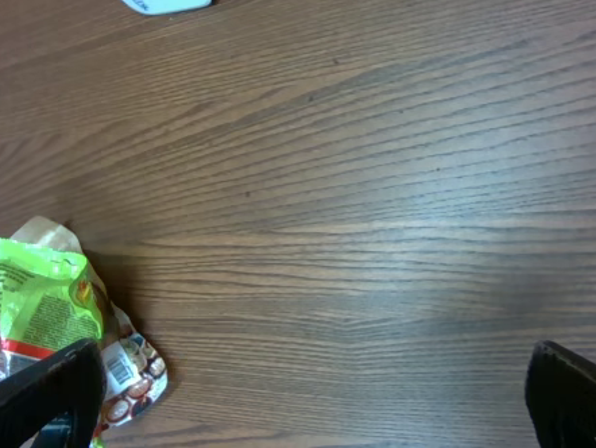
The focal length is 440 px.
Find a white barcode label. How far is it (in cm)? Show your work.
Pixel: (123, 374)
Edges: (118, 344), (122, 390)
Apparent span = sqrt((122 - 118)**2 + (390 - 344)**2) = 46 px
Real span ~ 3.9 cm
Depth = focal length * real span / apparent span = 440 * 3.9 / 46 = 37.3 cm
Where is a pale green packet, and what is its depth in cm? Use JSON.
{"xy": [34, 292], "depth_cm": 34.4}
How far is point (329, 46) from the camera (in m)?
0.36
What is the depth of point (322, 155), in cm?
35.5
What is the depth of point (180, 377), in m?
0.39
